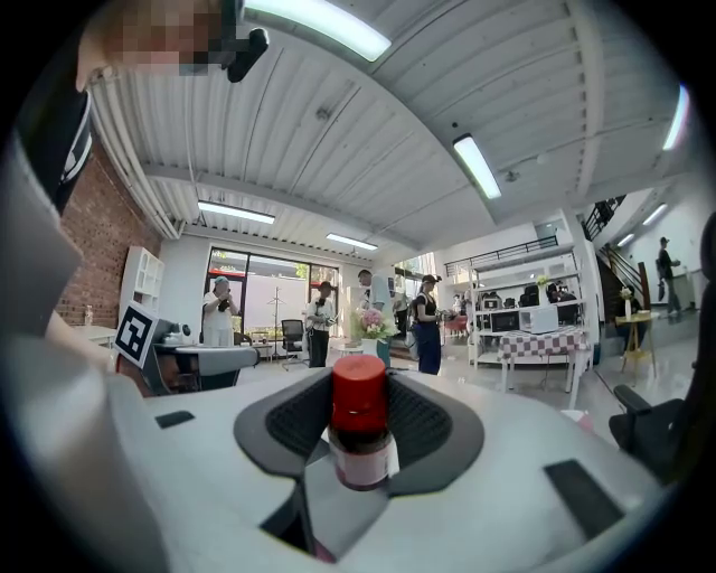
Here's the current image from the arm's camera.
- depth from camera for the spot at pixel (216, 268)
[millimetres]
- About 3343 millimetres.
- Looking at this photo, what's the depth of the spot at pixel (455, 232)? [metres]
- About 3.570 metres.
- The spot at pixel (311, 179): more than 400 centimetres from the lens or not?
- No.
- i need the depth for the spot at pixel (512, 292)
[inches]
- About 197.1 inches.
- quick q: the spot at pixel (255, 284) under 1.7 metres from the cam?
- No.
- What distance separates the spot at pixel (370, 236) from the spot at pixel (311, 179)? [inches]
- About 73.9 inches.
